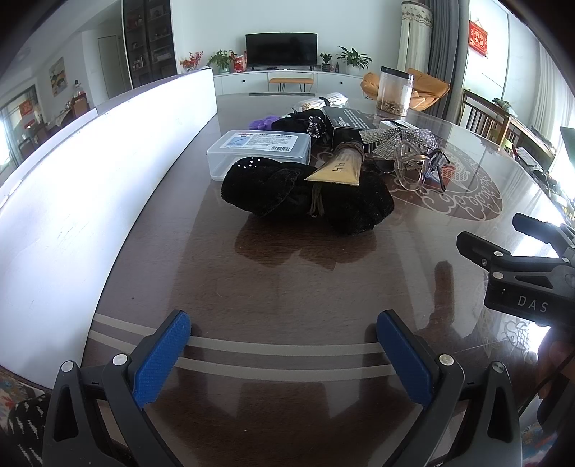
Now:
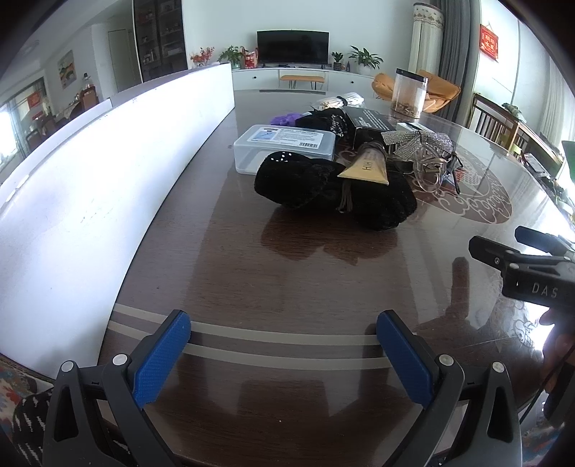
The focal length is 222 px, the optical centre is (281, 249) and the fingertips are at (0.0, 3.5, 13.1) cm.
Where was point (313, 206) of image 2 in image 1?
[285, 212]
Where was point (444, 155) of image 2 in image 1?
[428, 152]
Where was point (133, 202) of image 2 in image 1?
[109, 215]
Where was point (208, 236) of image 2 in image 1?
[182, 247]
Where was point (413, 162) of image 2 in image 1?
[394, 160]
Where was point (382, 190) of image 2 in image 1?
[353, 192]
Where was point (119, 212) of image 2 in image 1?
[94, 226]
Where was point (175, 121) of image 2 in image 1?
[151, 131]
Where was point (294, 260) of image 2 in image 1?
[265, 268]
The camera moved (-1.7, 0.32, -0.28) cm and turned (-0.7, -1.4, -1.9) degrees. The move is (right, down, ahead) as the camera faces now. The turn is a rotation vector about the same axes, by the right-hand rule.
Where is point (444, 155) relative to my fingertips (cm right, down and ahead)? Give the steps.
Same point in image 1: (428, 152)
Lens distortion: too large to triangulate
Depth by eye: about 17.0 cm
Right of the camera: about 17.0 cm
Down from the camera: about -9.8 cm
Offset = (right, down, depth) - fingertips = (17.0, -9.8, 17.0) - (0.0, 3.5, 13.1) = (17.0, -13.3, 3.9) cm
Between the fingers? no
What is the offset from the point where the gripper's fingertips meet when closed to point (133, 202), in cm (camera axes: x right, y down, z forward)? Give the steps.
Same point in image 1: (109, 215)
Lens distortion: too large to triangulate
Depth by eye: about 13.8 cm
Right of the camera: about -11.3 cm
Down from the camera: about -3.6 cm
Offset = (right, down, depth) - fingertips = (-11.3, -3.6, 13.8) - (0.0, 3.5, 13.1) = (-11.3, -7.1, 0.7) cm
Between the fingers? no
